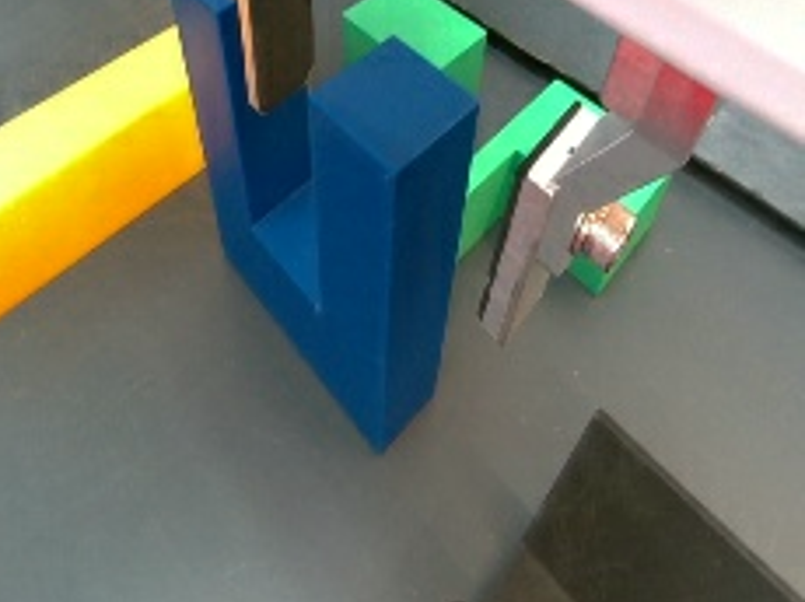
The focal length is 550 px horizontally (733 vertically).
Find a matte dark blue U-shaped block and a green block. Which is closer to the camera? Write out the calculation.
Matte dark blue U-shaped block: at (341, 208), depth ≈ 14.3 cm
Green block: at (449, 40), depth ≈ 27.0 cm
Comparison: 14.3 < 27.0
Answer: matte dark blue U-shaped block
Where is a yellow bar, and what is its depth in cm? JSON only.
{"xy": [8, 215], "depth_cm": 21.1}
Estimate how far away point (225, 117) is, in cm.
17.8
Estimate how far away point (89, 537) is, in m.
0.182
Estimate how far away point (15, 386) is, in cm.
21.2
